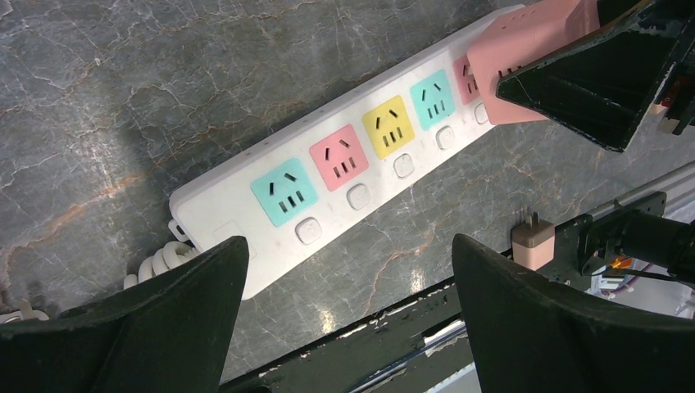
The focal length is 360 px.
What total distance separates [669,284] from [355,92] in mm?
710

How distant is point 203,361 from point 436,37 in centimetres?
27.1

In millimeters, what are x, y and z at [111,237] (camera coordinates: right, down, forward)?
(-143, 23, 207)

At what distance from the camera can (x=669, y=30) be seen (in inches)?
5.87

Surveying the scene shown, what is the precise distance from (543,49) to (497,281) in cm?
15.9

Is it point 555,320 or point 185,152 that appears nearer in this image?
point 555,320

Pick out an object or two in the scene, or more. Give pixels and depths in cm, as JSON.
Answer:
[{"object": "grey table", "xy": [123, 98], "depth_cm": 19.4}]

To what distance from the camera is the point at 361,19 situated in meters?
0.247

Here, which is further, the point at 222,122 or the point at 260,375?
the point at 260,375

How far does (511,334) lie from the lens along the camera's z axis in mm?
94

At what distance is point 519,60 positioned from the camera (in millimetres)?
210

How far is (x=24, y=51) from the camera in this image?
0.171 meters

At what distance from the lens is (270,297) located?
0.266 m

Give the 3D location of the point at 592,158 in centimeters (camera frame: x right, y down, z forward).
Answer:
(29.0, -4.8, 42.5)

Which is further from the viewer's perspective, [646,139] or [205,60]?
[646,139]

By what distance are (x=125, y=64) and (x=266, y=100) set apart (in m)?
0.079

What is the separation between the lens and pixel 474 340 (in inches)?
4.76

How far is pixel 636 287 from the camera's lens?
0.552 meters
